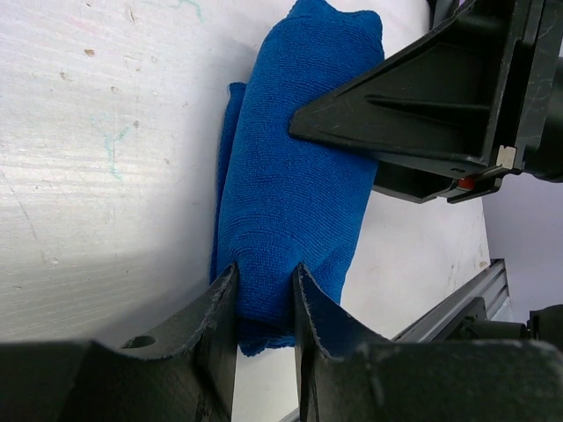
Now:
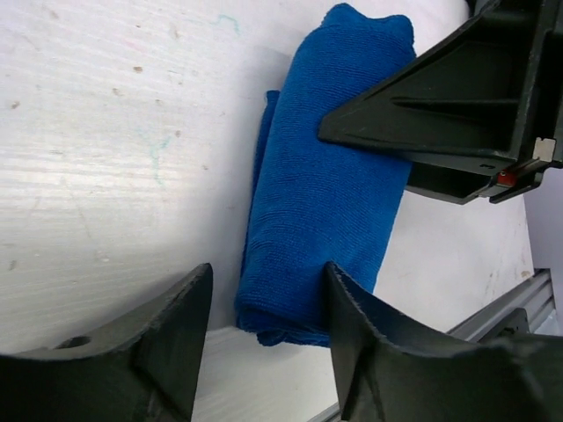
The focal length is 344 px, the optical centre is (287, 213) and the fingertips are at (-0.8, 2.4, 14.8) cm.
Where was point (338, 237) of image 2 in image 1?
[313, 243]
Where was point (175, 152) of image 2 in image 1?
[133, 144]
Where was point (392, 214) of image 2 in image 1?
[361, 214]
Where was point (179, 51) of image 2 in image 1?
[136, 35]
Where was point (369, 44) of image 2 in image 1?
[341, 38]
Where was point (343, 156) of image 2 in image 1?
[316, 157]
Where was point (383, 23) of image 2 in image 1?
[354, 17]
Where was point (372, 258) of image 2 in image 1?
[342, 259]
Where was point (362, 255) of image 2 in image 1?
[333, 256]
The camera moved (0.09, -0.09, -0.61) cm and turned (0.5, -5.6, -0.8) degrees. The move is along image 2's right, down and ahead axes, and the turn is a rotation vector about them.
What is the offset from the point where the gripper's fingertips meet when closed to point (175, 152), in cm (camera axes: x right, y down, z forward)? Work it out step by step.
Match in image 1: (133, 144)
Lens distortion: small
Corrected for the turn = (133, 144) rotated by (-0.5, 5.6, 0.8) degrees = (173, 148)
Shift in y = 148 - 152 = -4 px, too small to triangulate
Depth: about 15.8 cm
Right of the camera = (x - centre x) * depth / focal length = (175 - 287) * 15.8 / 344 = -5.1 cm
Down from the camera = (y - centre y) * depth / focal length = (152 - 213) * 15.8 / 344 = -2.8 cm
From the fingertips = (right, down, depth) - fingertips = (-5.1, -2.8, 15.8) - (-0.8, 2.4, 14.8) = (-4.3, -5.2, 1.0) cm
Between the fingers? no
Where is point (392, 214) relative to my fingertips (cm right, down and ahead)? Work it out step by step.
Match in image 1: (361, 214)
Lens distortion: small
Corrected for the turn = (361, 214) rotated by (-0.5, 5.6, 0.8) degrees = (397, 218)
Shift in x = 397 - 392 = 5 px, too small to triangulate
Depth: about 16.8 cm
Right of the camera = (x - centre x) * depth / focal length = (392 - 287) * 16.8 / 344 = 5.1 cm
Down from the camera = (y - centre y) * depth / focal length = (214 - 213) * 16.8 / 344 = 0.0 cm
From the fingertips = (right, down, depth) - fingertips = (5.1, 0.0, 16.8) - (-0.8, 2.4, 14.8) = (5.9, -2.4, 2.0) cm
Between the fingers? no
